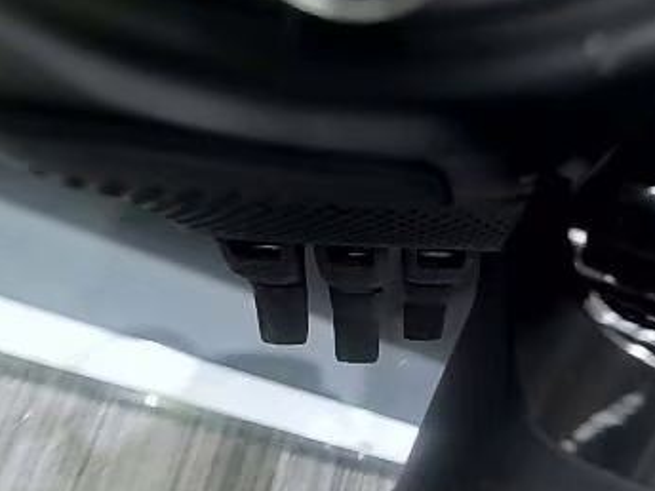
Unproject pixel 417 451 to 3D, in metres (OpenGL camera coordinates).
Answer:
(0.012, -0.028, -0.075)

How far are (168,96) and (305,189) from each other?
0.056ft

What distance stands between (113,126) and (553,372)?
50 mm

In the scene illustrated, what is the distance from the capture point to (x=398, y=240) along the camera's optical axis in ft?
0.265

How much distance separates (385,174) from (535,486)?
0.122 ft

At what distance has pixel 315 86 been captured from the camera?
56 millimetres

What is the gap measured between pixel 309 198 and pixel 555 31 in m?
0.034

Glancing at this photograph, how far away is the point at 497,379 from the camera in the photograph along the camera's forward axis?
61mm

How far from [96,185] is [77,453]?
569mm

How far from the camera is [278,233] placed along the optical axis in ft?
0.272

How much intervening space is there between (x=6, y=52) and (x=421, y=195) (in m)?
0.040

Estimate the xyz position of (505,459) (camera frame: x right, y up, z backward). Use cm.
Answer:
(1.9, -2.3, -5.8)

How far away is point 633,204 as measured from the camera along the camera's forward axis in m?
0.054

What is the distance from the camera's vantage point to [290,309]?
0.149 metres

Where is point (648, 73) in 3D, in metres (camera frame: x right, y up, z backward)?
(0.026, 0.014, -0.047)

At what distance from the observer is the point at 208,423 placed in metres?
0.600

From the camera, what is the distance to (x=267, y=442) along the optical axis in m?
0.608

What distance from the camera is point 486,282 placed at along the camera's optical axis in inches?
2.69
